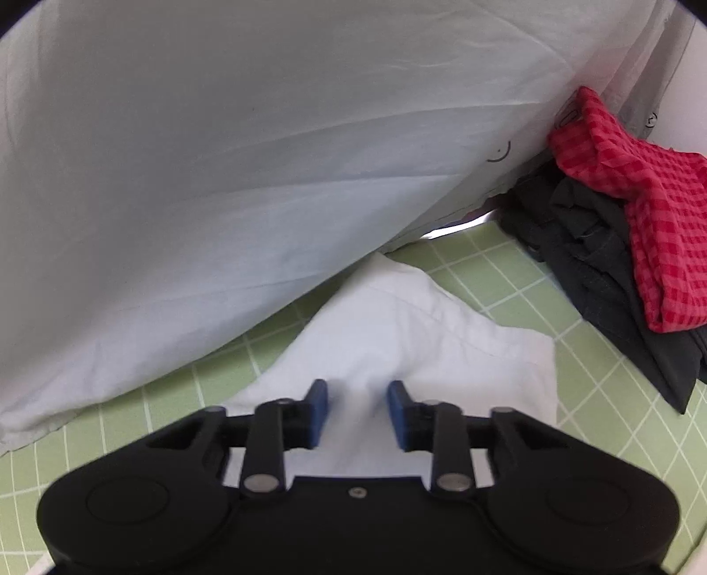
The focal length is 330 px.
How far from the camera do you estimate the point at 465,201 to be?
8.76 inches

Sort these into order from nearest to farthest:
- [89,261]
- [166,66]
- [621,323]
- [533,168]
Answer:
[166,66], [89,261], [621,323], [533,168]

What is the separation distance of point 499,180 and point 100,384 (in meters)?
0.316

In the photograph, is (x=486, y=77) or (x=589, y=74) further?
(x=589, y=74)

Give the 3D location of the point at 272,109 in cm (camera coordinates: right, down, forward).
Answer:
(-3.3, -7.3, 10.4)

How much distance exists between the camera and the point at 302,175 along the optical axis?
0.133 m

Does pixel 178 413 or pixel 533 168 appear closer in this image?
pixel 178 413

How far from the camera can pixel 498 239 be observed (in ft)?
0.966

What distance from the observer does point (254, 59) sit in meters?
0.085

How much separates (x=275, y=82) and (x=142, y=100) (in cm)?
4.8

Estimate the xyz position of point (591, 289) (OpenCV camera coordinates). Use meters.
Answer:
(0.182, -0.012, 0.213)

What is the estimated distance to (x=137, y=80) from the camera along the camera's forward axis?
6.9 cm

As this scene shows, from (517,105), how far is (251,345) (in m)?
0.227

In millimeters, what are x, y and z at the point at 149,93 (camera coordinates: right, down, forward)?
(-70, -71, 76)

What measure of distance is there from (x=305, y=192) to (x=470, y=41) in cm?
10.7

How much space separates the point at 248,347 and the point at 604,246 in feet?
0.901

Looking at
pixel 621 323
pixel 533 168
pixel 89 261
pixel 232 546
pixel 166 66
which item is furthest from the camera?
pixel 533 168

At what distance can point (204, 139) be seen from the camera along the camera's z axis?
3.95 inches

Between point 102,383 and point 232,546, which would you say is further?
point 102,383

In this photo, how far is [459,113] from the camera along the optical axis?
0.137 m

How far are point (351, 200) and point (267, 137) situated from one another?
5.4 cm

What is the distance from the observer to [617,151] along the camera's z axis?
0.159m

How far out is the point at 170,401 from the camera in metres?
0.187
